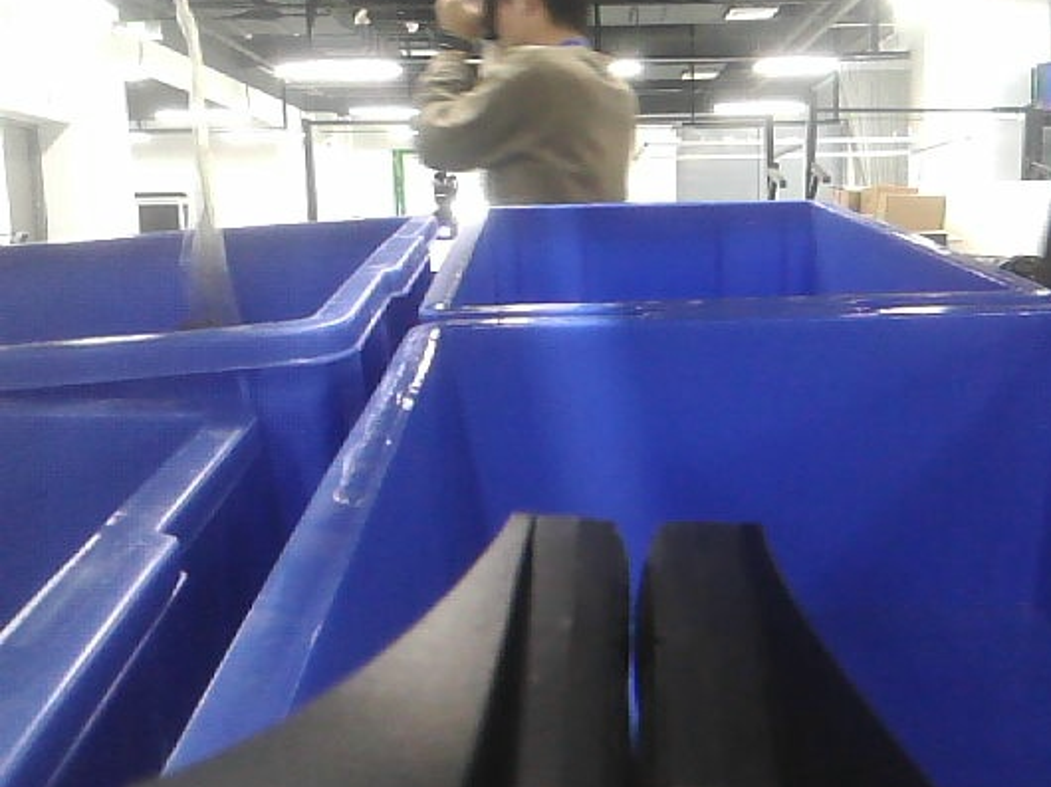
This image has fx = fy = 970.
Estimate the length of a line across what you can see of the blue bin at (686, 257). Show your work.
Real size: about 35.0 cm
Edges: (446, 262), (947, 252)
Size in pixels = sqrt((947 - 446)^2 + (262 - 252)^2) = 501 px
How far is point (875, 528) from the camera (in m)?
0.533
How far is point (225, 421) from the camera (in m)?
0.392
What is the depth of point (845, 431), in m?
0.521
